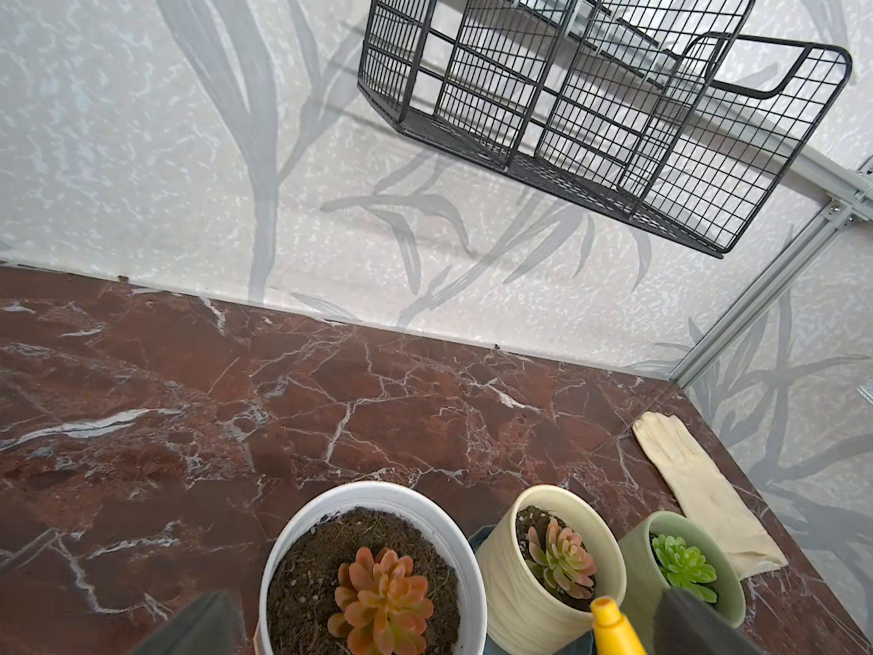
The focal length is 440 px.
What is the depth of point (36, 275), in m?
0.45
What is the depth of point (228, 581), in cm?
32.9
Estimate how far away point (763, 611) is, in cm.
52.6
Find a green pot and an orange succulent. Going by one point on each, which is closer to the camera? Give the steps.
Green pot: at (644, 590), depth ~ 38.1 cm
Orange succulent: at (379, 596), depth ~ 25.1 cm
Compare the depths: 25.1 < 38.1
Answer: orange succulent
